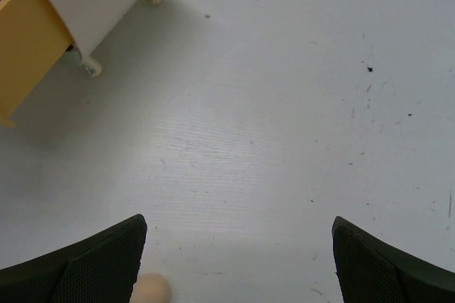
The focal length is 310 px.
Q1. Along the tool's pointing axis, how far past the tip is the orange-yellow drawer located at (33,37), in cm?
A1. 15.3 cm more.

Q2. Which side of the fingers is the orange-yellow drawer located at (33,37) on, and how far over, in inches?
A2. For the orange-yellow drawer located at (33,37): 6.3 in to the left.

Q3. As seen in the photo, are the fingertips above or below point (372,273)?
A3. In the photo, the fingertips are above point (372,273).

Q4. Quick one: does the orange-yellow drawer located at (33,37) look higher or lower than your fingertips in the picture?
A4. In the picture, the orange-yellow drawer located at (33,37) appears higher than the fingertips.

